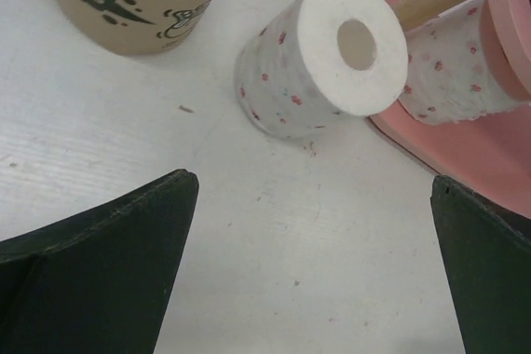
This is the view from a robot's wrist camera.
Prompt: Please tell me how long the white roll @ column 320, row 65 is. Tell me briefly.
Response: I'd say 154mm.

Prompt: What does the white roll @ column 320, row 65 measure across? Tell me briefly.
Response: It's about 99mm across.

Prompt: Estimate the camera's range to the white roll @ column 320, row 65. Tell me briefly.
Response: Its depth is about 282mm.

